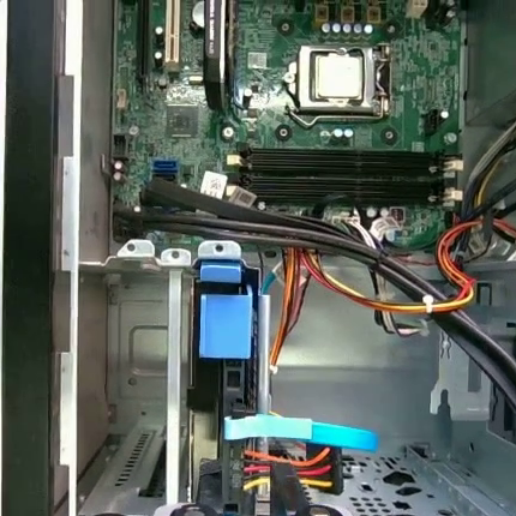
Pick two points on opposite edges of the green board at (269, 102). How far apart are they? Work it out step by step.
Physical size ≈ 24.6 cm
Edges: (114, 102), (459, 102)
Apparent size = 459 - 114 = 345 px
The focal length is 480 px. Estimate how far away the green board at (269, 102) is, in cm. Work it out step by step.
Depth = focal length * physical size / apparent size = 480 * 24.6 / 345 = 34.2 cm
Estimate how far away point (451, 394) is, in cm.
29.5
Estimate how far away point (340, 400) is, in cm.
35.3
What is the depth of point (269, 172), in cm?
33.1
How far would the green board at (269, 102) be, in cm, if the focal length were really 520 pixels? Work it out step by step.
Depth = focal length * physical size / apparent size = 520 * 24.6 / 345 = 37.1 cm
